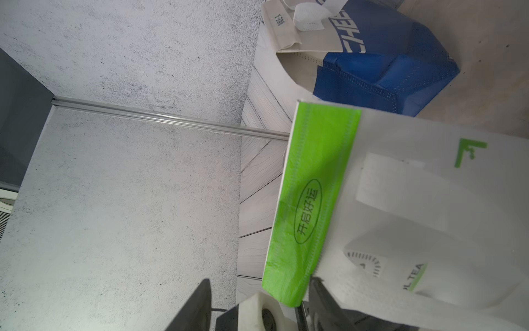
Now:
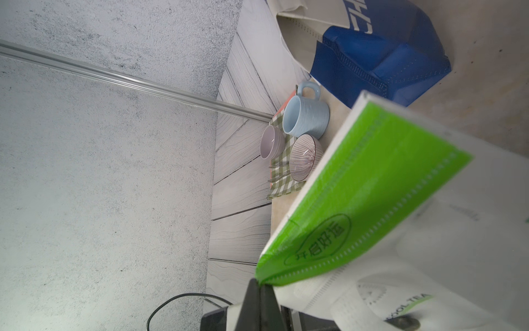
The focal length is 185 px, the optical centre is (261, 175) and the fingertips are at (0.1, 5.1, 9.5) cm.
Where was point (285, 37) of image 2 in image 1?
[287, 68]
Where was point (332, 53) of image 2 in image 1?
[333, 73]
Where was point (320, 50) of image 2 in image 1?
[321, 73]
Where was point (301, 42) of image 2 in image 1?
[303, 69]
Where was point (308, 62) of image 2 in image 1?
[310, 85]
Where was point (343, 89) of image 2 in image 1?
[349, 103]
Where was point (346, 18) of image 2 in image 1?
[339, 44]
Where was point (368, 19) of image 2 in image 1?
[361, 41]
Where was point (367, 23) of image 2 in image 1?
[360, 45]
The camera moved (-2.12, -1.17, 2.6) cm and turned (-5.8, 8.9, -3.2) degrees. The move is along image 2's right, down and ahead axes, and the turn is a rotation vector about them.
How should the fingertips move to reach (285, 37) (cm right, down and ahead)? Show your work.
Match in image 1: (287, 68)
Lens distortion: small, but non-square pixels can throw off triangulation
Estimated depth ≈ 19.7 cm
Right of the camera ≈ 2.6 cm
Down from the camera ≈ -13.7 cm
Offset = (right, down, depth) - fingertips = (2.6, -13.7, 19.7) - (0.1, 5.1, 9.5) = (2.5, -18.8, 10.2) cm
If I closed now, would that point be between the fingertips? no
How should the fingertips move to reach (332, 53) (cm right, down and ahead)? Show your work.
Match in image 1: (333, 73)
Lens distortion: small
Corrected for the turn = (333, 73) rotated by (5.8, -8.9, 3.2) degrees = (311, 57)
Shift in x = 311 - 332 = -21 px
Pixels from centre = 311 - 261 = 50 px
Depth = (focal length · move right - pixels from centre · move ahead) / shift = (185 · (-2.12) - 50 · 2.6) / (-21) = (-392.2 - 130) / (-21) = -522.2 / (-21) = 24.9 cm
Right of the camera ≈ 9.6 cm
Down from the camera ≈ -15.3 cm
Offset = (right, down, depth) - fingertips = (9.6, -15.3, 24.9) - (0.1, 5.1, 9.5) = (9.5, -20.4, 15.4) cm
If I closed now, would that point be between the fingertips? no
